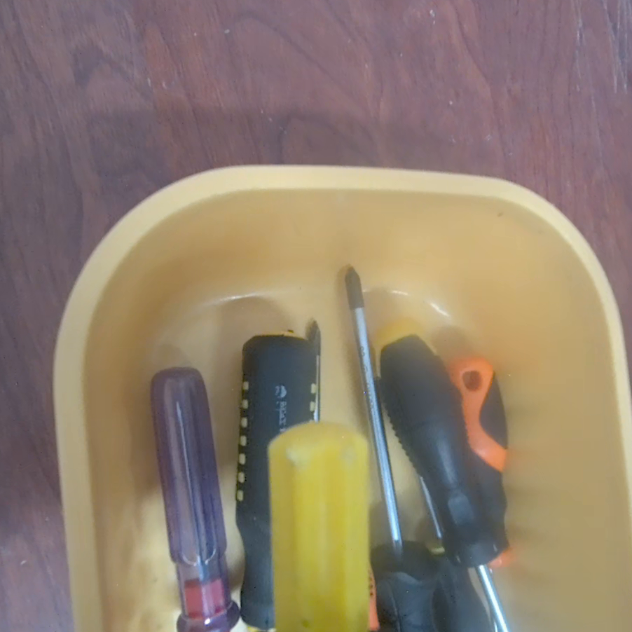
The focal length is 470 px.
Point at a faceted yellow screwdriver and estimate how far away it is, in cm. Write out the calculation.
Pixel: (319, 454)
Opposite edges: (275, 605), (368, 602)
Size in the image = sqrt((368 - 275)**2 + (605 - 602)**2) = 93 px
Actual size ~ 1.4 cm
Distance = focal length * actual size / size in the image = 470 * 1.4 / 93 = 7.1 cm
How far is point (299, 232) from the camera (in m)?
0.150
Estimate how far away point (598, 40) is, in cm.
24.0
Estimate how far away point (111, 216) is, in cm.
16.8
